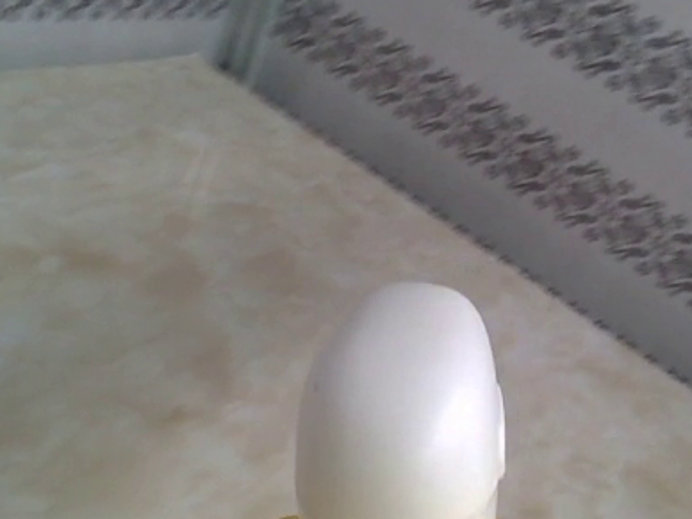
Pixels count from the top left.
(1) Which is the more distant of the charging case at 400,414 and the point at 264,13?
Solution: Probably the point at 264,13.
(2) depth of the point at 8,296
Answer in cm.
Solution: About 39.5 centimetres.
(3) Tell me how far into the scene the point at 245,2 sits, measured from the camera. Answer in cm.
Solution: It's about 79.6 centimetres away.
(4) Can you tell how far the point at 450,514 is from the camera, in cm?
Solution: 6.3 centimetres, roughly.
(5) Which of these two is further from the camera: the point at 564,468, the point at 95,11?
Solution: The point at 95,11 sits farther back.
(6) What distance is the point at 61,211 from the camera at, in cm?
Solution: The camera is 47.5 centimetres from the point at 61,211.
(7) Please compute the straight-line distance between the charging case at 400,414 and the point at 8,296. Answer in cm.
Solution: 38.3 centimetres or so.
